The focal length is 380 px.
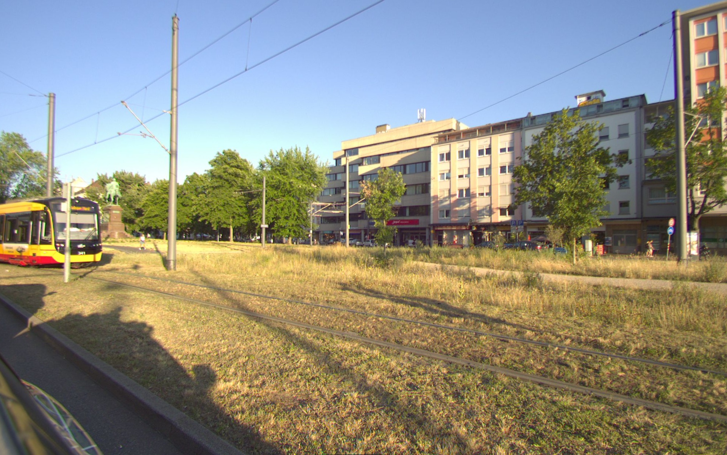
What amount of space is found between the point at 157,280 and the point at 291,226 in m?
47.1

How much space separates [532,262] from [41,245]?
2360 cm

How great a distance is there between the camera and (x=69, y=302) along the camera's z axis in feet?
27.0

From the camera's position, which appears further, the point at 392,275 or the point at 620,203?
the point at 620,203

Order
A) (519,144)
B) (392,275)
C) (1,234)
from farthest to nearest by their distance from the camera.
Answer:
(519,144), (1,234), (392,275)

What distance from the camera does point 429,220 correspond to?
67747 mm

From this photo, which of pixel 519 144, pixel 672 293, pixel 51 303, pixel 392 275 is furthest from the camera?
pixel 519 144

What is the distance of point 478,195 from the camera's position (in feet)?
184

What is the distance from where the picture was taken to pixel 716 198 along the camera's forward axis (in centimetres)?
3392

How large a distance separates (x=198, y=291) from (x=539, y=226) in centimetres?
4835

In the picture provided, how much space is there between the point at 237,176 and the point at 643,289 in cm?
6209

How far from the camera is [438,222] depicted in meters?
60.4

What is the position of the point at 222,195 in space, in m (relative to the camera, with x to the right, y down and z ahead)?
(-23.01, -5.04, 64.35)

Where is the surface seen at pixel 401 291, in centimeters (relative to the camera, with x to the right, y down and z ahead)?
(126, 182, 1086)

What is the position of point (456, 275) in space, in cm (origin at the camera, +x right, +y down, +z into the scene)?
(354, 172, 1350)

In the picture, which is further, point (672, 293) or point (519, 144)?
point (519, 144)

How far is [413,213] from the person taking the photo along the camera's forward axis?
262 feet

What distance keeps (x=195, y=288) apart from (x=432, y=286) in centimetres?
722

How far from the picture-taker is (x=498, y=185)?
54.1 m

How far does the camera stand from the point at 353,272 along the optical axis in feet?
49.6

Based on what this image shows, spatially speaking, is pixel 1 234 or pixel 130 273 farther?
pixel 1 234

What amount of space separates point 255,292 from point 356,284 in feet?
9.88

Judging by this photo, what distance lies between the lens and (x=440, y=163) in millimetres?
60510
